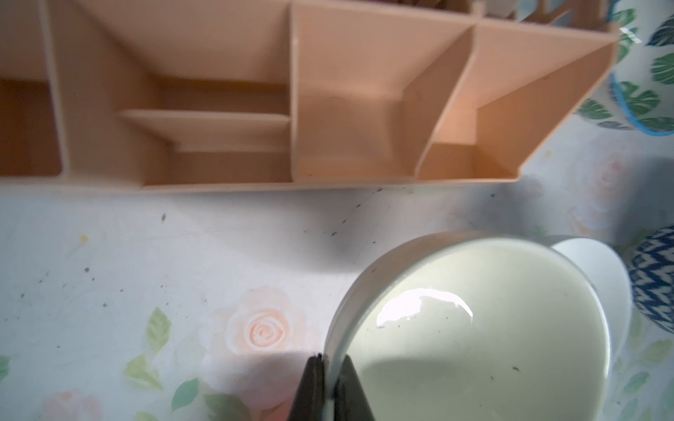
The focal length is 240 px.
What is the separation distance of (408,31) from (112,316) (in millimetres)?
246

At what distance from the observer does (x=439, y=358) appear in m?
0.127

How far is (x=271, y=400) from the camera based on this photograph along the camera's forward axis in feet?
0.642

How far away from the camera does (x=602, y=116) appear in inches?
7.65

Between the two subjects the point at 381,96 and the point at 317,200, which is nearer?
the point at 381,96

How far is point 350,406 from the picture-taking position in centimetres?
6.5

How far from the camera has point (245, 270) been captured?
18.3 cm

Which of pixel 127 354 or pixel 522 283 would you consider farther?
pixel 127 354

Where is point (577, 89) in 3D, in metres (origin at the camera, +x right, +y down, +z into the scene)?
(0.141, -0.071, 0.136)

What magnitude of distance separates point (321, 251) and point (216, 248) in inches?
3.14

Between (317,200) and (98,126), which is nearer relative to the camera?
(98,126)

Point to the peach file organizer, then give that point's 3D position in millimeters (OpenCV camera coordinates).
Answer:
(328, 109), at (-2, -68, 154)

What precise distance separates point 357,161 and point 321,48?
66mm

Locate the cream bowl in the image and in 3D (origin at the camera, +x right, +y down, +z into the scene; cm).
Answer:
(474, 328), at (7.5, 5.3, 12.4)

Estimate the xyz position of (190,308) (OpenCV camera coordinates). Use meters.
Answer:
(-0.106, 0.062, 0.178)

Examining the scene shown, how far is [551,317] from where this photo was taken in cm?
10.3

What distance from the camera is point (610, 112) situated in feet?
0.614

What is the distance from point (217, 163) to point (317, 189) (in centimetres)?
7.3

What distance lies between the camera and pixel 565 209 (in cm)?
24.0
